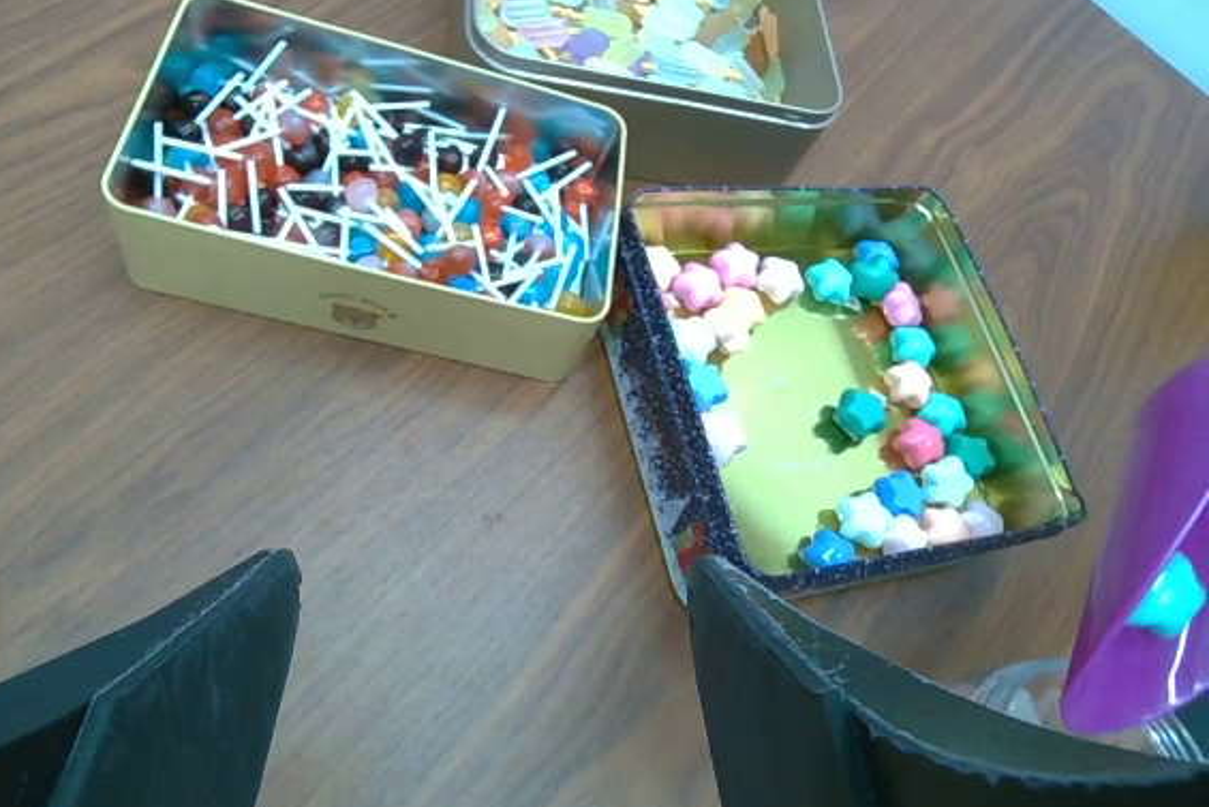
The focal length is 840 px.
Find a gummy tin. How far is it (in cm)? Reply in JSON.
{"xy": [178, 257], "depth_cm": 31.0}
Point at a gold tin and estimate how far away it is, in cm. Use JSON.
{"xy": [698, 138], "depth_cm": 39.8}
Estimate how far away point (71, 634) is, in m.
0.28
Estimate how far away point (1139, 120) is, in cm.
57.0
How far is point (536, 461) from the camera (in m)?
0.35
